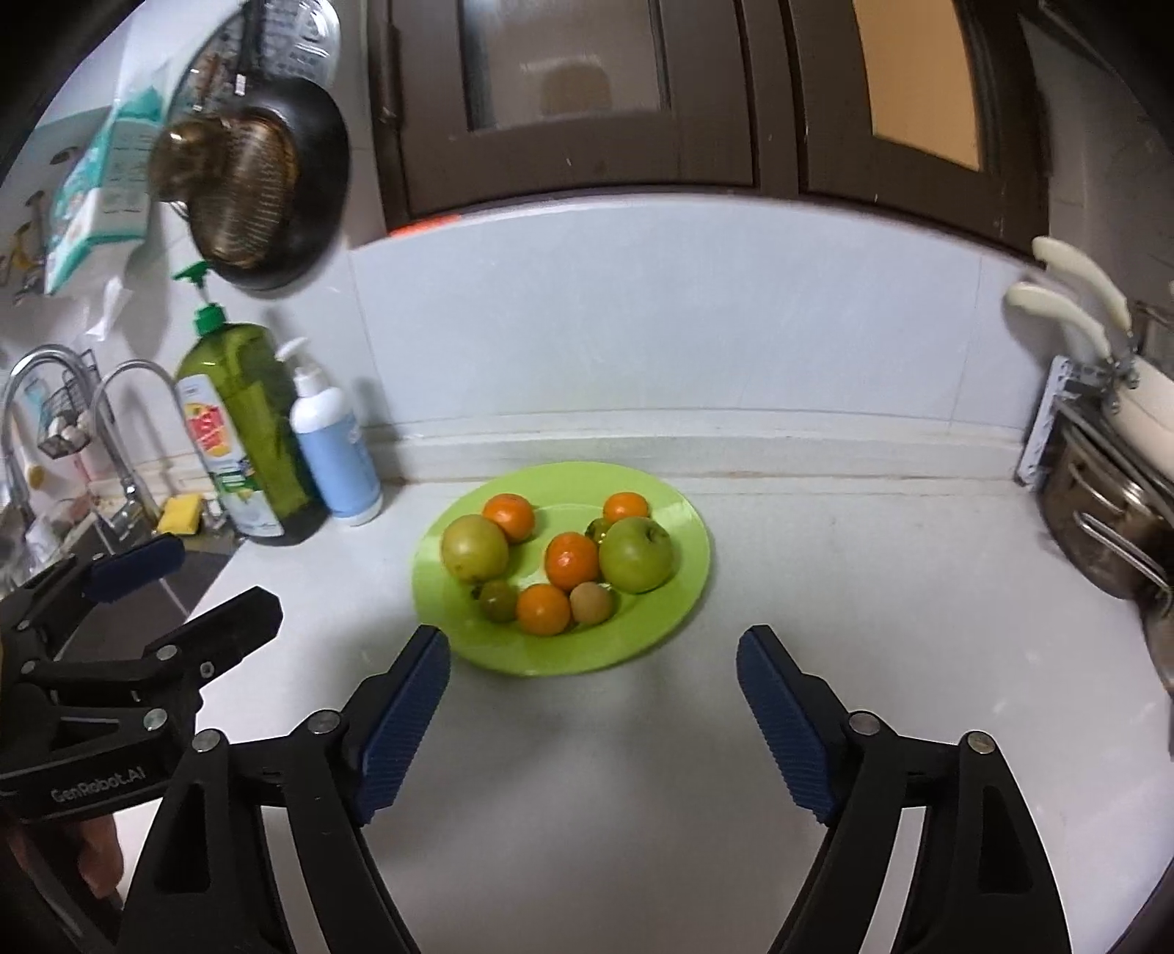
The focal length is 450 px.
Query: If someone assumed the greener apple at x=637, y=548 was exactly as large as the lime-green plate at x=569, y=494, would they underestimate or overestimate the size of the greener apple at x=637, y=548?
Result: overestimate
Query: Would the lime-green plate at x=569, y=494 take up less room on the table than the greener apple at x=637, y=548?
Result: no
